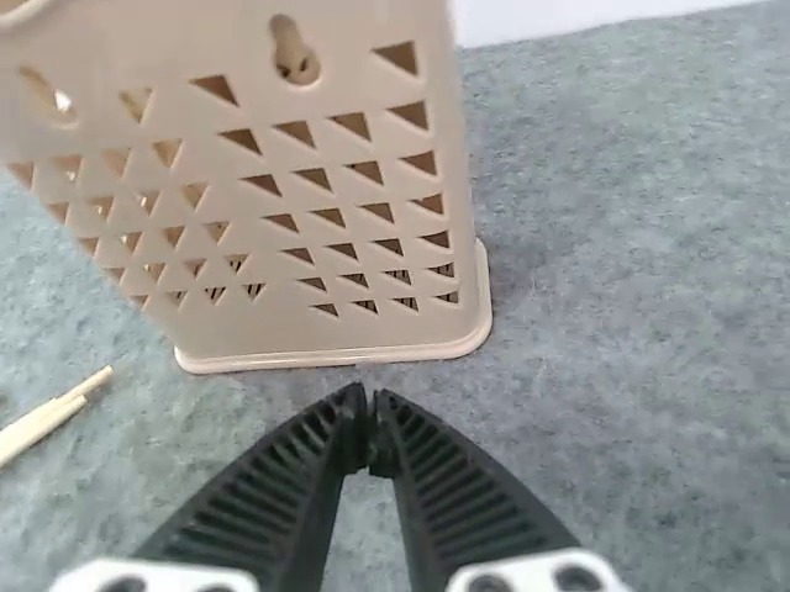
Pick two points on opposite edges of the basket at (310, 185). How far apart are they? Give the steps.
Physical size ≈ 13.5 cm
Opposite edges: (27, 186), (469, 186)
Apparent size = 469 - 27 = 442 px
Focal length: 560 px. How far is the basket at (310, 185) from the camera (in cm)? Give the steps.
Depth = focal length × physical size / apparent size = 560 × 13.5 / 442 = 17.1 cm
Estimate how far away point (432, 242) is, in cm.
18.1
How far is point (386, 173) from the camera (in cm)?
16.0
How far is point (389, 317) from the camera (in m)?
0.212
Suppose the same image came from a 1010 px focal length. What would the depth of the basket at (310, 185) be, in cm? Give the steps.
Depth = focal length × physical size / apparent size = 1010 × 13.5 / 442 = 30.8 cm
